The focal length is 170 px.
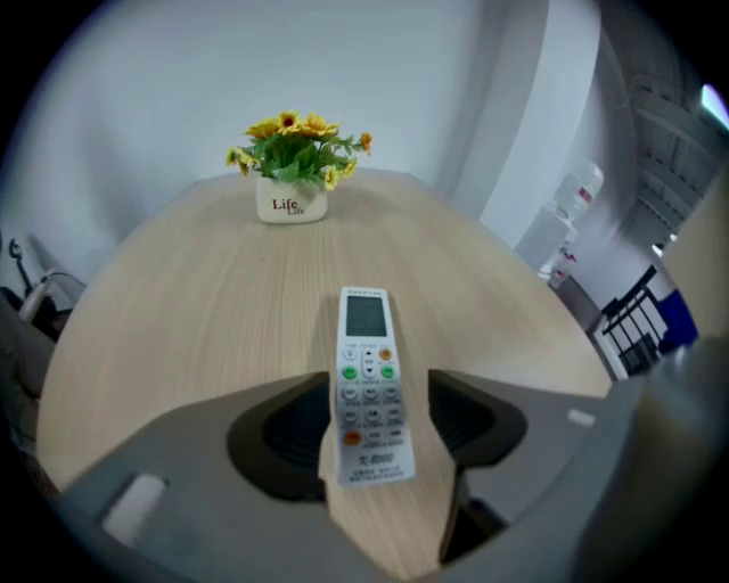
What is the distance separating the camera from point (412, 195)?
0.458 metres

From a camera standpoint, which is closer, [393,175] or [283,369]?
[283,369]

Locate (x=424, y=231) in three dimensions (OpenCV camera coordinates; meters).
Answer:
(0.107, -0.106, 0.306)

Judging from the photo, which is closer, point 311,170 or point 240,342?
point 240,342

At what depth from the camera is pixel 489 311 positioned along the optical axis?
0.192 meters

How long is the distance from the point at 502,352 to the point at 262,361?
0.776 ft

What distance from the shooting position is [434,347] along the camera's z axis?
150 mm

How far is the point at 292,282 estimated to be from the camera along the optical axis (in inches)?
6.94

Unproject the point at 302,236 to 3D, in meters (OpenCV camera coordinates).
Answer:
(-0.096, -0.076, 0.237)

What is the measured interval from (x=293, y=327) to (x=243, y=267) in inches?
4.36

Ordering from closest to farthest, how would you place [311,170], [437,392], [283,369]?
[437,392], [283,369], [311,170]

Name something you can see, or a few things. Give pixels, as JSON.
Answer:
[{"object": "white remote control", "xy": [367, 377]}]

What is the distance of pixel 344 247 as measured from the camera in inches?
9.15

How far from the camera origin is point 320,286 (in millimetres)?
179

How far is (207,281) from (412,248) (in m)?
0.281

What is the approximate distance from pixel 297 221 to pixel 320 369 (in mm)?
229

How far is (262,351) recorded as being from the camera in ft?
0.404

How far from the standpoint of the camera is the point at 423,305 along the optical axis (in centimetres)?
18.3
